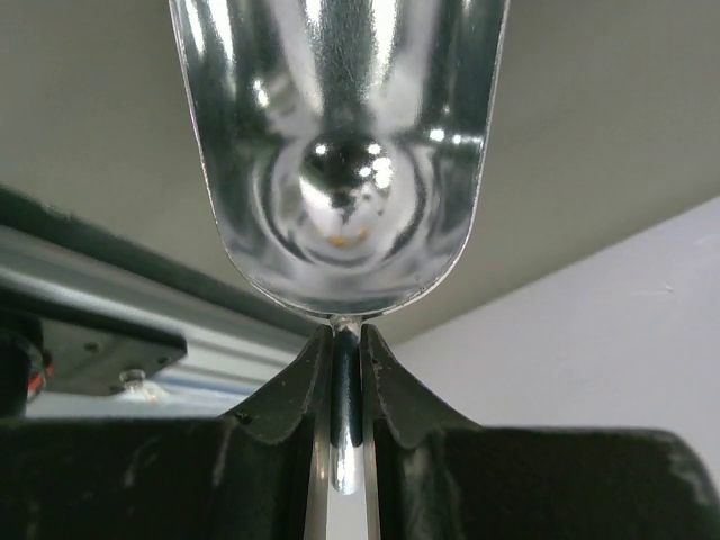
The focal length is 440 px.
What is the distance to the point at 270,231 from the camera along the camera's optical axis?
99mm

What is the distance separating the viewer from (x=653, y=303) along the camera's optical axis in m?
0.326

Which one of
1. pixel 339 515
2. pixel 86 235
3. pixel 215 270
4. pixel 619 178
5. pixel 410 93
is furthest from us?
pixel 339 515

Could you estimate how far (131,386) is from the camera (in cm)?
25.1

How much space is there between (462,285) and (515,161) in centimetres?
10.8

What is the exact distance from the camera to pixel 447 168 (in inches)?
3.76

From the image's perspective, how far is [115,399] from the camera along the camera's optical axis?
0.263 metres

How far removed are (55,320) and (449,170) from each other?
0.586 feet

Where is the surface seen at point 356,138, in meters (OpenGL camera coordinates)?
(-0.001, 0.027, -0.089)

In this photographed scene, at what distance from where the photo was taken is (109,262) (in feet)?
0.642

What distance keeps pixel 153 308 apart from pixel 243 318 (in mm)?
55

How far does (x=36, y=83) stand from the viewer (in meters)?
0.109

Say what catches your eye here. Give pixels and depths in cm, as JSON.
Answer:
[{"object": "metal spoon", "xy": [339, 169], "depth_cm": 9.2}]

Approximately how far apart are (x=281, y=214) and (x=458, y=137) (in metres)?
0.041

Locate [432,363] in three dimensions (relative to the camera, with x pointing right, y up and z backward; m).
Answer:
(0.066, -0.082, -0.401)

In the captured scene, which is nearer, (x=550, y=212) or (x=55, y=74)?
(x=55, y=74)

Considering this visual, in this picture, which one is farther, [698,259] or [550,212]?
[698,259]

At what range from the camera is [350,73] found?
8.1 cm
